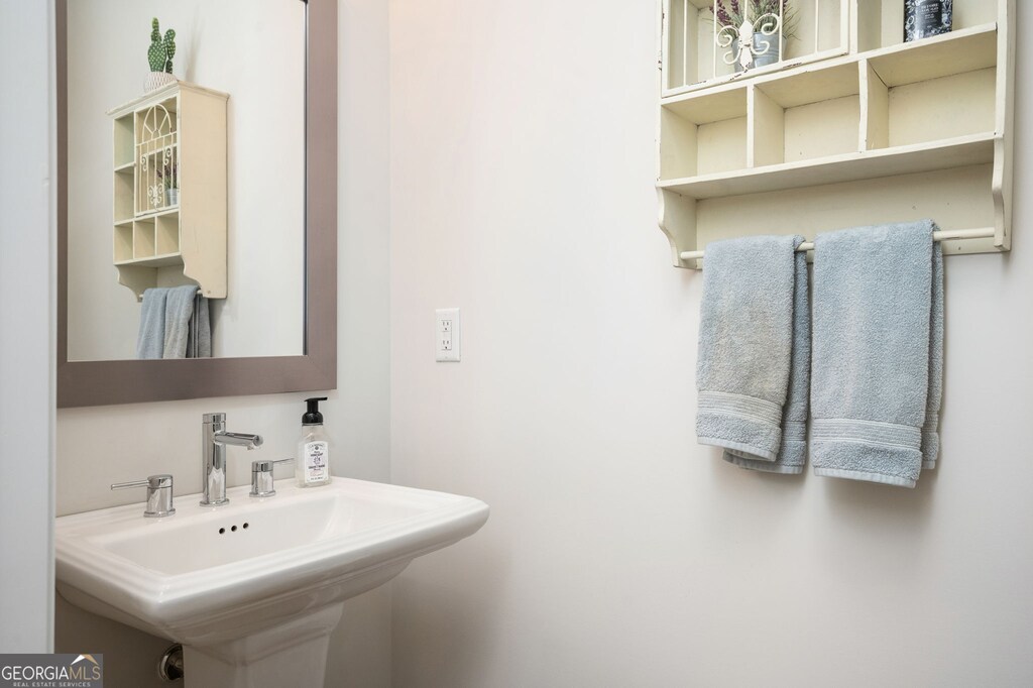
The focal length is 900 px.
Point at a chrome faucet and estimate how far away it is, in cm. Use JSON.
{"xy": [218, 456], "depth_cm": 170.7}
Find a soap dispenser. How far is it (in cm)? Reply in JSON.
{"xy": [313, 448], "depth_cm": 185.4}
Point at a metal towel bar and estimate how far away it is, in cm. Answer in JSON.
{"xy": [936, 237], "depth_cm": 139.4}
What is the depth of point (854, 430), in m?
1.418
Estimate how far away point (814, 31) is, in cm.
155.3
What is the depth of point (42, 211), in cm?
101.2
